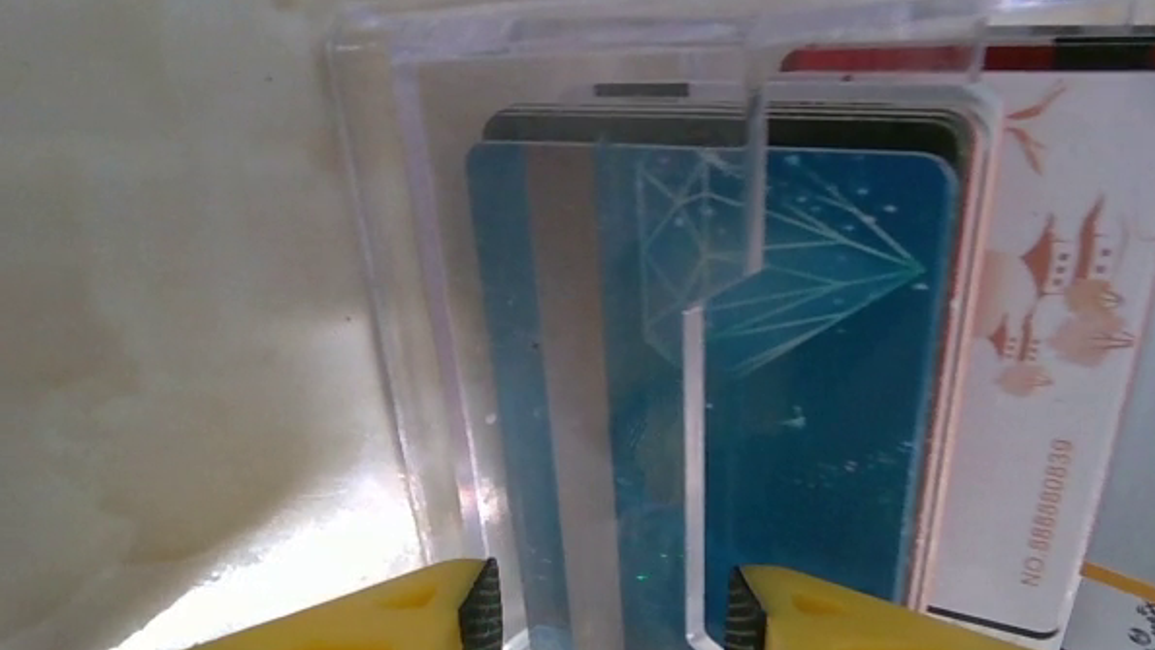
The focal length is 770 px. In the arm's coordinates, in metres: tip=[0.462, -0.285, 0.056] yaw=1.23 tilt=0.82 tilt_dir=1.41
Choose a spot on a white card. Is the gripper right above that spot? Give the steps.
White card: pixel (1058, 354)
Going straight down, the gripper lands at: (453, 496)
Offset right in the image: about 0.054 m
Offset up in the image: about 0.025 m
Image right, in the arm's axes = (cos(yaw), sin(yaw)) = (cos(1.23), sin(1.23)) = (0.334, 0.942)
Image up, in the arm's axes = (-sin(yaw), cos(yaw)) = (-0.942, 0.334)
Move = offset right * image right + offset up * image up = 0.054 * (0.334, 0.942) + 0.025 * (-0.942, 0.334) = (-0.006, 0.059) m
New position = tip + move = (0.462, -0.285) + (-0.006, 0.059) = (0.456, -0.226) m
Length of the move = sqrt((-0.006)^2 + 0.059^2) = 0.059 m
Lined up (within 0.02 m)? 0.059 >= 0.02, so no
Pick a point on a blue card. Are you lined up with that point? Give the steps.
Blue card: pixel (816, 414)
Going straight down, the gripper lands at: (453, 496)
Offset right in the image: about 0.017 m
Offset up in the image: about 0.024 m
Image right, in the arm's axes = (cos(yaw), sin(yaw)) = (cos(1.23), sin(1.23)) = (0.334, 0.942)
Image up, in the arm's axes = (-sin(yaw), cos(yaw)) = (-0.942, 0.334)
Move = offset right * image right + offset up * image up = 0.017 * (0.334, 0.942) + 0.024 * (-0.942, 0.334) = (-0.017, 0.024) m
New position = tip + move = (0.462, -0.285) + (-0.017, 0.024) = (0.445, -0.261) m
Length of the move = sqrt((-0.017)^2 + 0.024^2) = 0.029 m
Lined up (within 0.02 m)? 0.029 >= 0.02, so no
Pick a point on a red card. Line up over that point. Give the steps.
Red card: pixel (1088, 55)
Going straight down, the gripper lands at: (453, 496)
Offset right in the image: about 0.056 m
Offset up in the image: about 0.063 m
Image right, in the arm's axes = (cos(yaw), sin(yaw)) = (cos(1.23), sin(1.23)) = (0.334, 0.942)
Image up, in the arm's axes = (-sin(yaw), cos(yaw)) = (-0.942, 0.334)
Move = offset right * image right + offset up * image up = 0.056 * (0.334, 0.942) + 0.063 * (-0.942, 0.334) = (-0.041, 0.074) m
New position = tip + move = (0.462, -0.285) + (-0.041, 0.074) = (0.421, -0.211) m
Length of the move = sqrt((-0.041)^2 + 0.074^2) = 0.085 m
Lined up before the move (within 0.02 m)? 0.085 >= 0.02, so no
